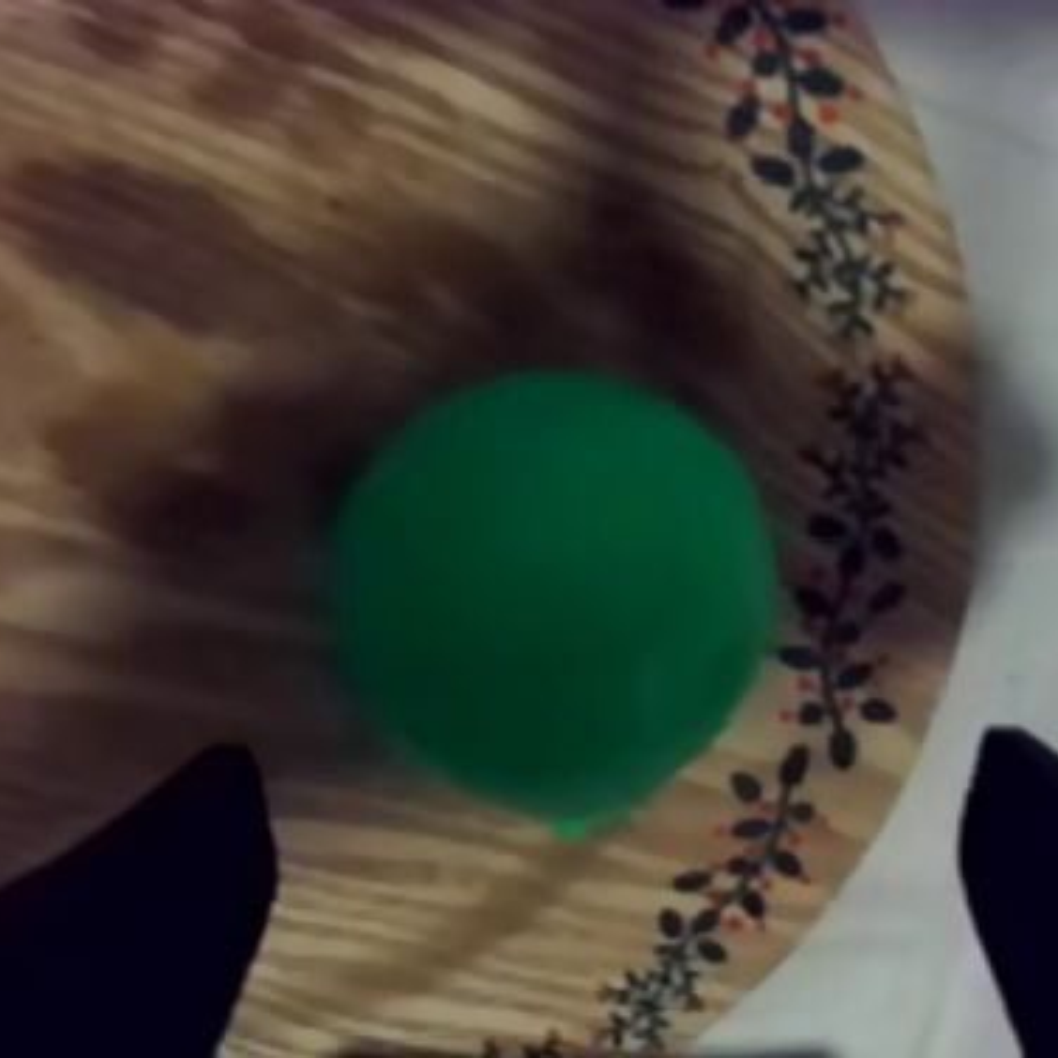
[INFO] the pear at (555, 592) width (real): 2.4 inches
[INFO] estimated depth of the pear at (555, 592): 5.4 inches
